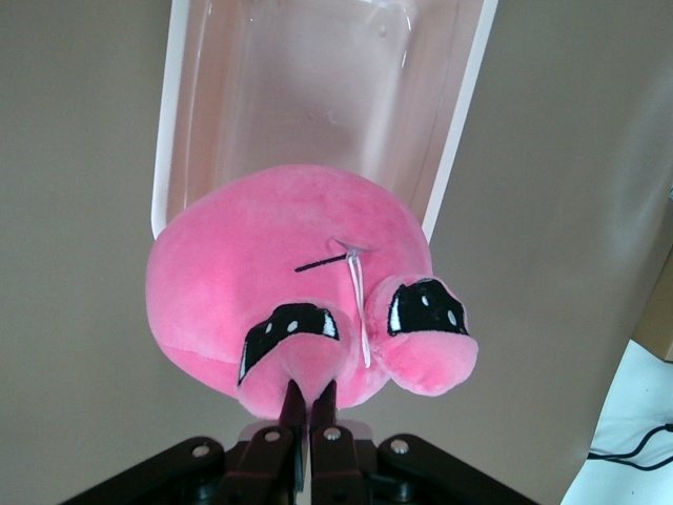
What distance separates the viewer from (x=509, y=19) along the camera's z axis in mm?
442

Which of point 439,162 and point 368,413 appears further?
point 368,413

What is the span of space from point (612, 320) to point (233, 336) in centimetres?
57.6

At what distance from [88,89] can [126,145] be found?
63mm

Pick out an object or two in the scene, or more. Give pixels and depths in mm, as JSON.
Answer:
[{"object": "box", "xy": [317, 95], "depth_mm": 440}]

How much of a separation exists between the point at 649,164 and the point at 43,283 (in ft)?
2.464

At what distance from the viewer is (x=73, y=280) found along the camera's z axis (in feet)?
1.538

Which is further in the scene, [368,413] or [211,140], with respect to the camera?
[368,413]

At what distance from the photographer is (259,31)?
416 millimetres

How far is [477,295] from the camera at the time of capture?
0.539m

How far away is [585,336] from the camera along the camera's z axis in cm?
57.9

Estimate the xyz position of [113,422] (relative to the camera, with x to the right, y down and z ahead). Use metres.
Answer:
(-0.300, 0.223, 0.535)

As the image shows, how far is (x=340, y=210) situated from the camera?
24.0 cm

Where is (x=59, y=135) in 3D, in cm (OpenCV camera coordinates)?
(-29.2, -12.4, 42.1)

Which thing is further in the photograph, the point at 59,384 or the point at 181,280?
the point at 59,384

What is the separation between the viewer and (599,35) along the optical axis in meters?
0.457

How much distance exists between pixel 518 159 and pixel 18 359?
0.656 m

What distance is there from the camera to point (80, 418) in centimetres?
52.7
